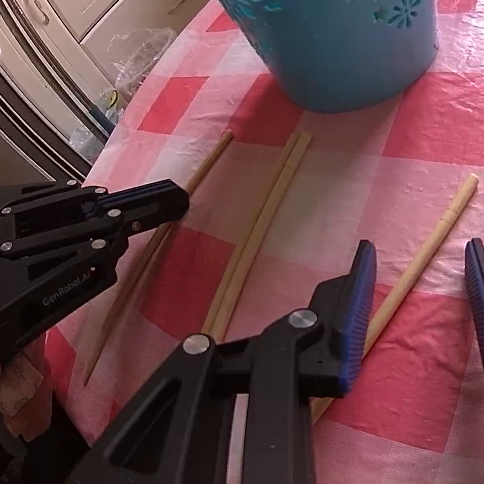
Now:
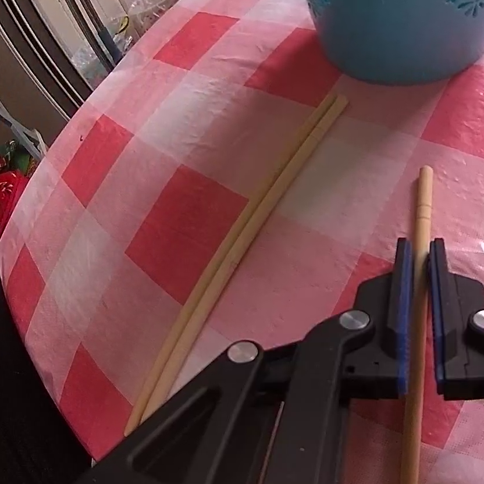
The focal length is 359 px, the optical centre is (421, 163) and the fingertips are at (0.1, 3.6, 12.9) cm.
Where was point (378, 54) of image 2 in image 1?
[328, 85]
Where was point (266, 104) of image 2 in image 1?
[240, 153]
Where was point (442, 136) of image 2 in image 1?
[403, 150]
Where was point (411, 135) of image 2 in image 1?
[373, 155]
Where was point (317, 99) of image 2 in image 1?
[284, 139]
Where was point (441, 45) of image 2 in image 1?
[385, 62]
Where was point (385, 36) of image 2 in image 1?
[329, 67]
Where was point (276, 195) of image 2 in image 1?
[259, 236]
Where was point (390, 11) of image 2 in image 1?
[324, 43]
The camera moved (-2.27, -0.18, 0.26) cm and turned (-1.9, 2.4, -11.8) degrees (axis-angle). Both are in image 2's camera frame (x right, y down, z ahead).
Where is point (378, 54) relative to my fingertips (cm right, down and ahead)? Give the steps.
In image 1: (328, 85)
Lens distortion: small
Corrected for the turn = (328, 85) rotated by (1.9, -2.4, 11.8) degrees = (331, 52)
Shift in x = 331 − 378 = -47 px
Pixels from centre = 331 − 421 = -90 px
Depth = (focal length × move right − pixels from centre × move ahead) ÷ shift = (359 × (-2.27) − (-90) × 0.26) ÷ (-47) = (-814.93 − (-23.4)) ÷ (-47) = -791.53 ÷ (-47) = 16.8 cm
Right of the camera ≈ -2.1 cm
Down from the camera ≈ -5.3 cm
From the fingertips = (right, down, depth) − fingertips = (-2.1, -5.3, 16.8) − (0.1, 3.6, 12.9) = (-2.2, -8.9, 3.9) cm
Is that point where the fingertips would close? no
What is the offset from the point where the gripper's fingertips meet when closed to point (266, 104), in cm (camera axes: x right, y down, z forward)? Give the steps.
In image 1: (240, 153)
Lens distortion: too large to triangulate
Estimated depth ≈ 17.5 cm
Right of the camera ≈ -8.2 cm
Down from the camera ≈ -3.1 cm
From the fingertips = (right, down, depth) − fingertips = (-8.2, -3.1, 17.5) − (0.1, 3.6, 12.9) = (-8.3, -6.7, 4.6) cm
Is that point where the fingertips would close? no
